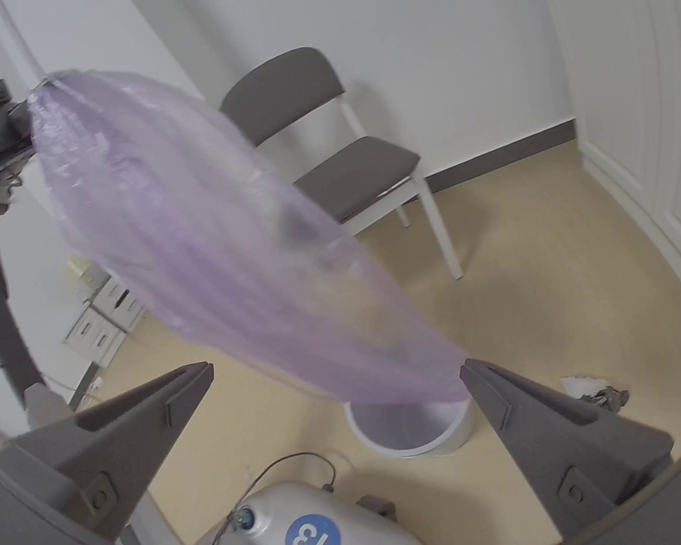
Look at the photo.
How far is it from the surface at (391, 422) over to the surface at (483, 252)? Roughly is fine.
Answer:
58 centimeters
What's the straight distance from the surface at (394, 440) over to the surface at (434, 29)? Roughly is fine.
Answer:
118 centimeters
Compute the depth of the surface at (394, 440) in camera coordinates. Roughly is fine.
Answer:
52 centimeters
Estimate the camera's range to the surface at (483, 252). Roughly is fine.
Answer:
82 centimeters
